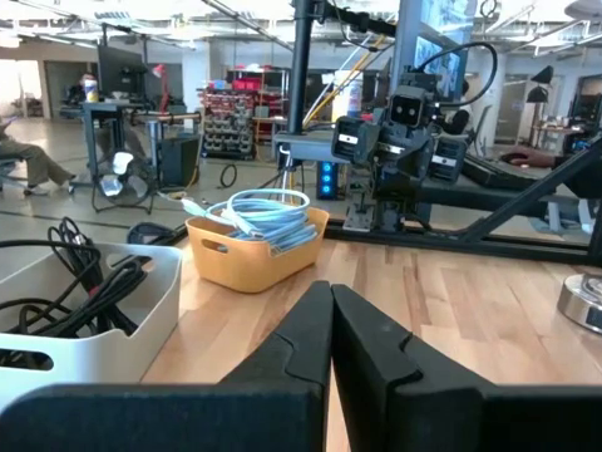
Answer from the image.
[request] Assess if point x=100, y=217 is at a larger distance from the camera than point x=201, y=29. True or false?
[reply] false
[request] Which is nearer to the camera, would you say: point x=161, y=52 or point x=128, y=211?
[reply] point x=128, y=211
[request] Guess how far point x=42, y=23 is from the lens.
[reply] 383 cm
[request] Measure the straight-line distance from point x=20, y=78 to point x=201, y=29.
[reply] 186 cm
[request] Looking at this photo, is point x=20, y=78 or point x=523, y=330 farther from where the picture was taken?
[reply] point x=20, y=78
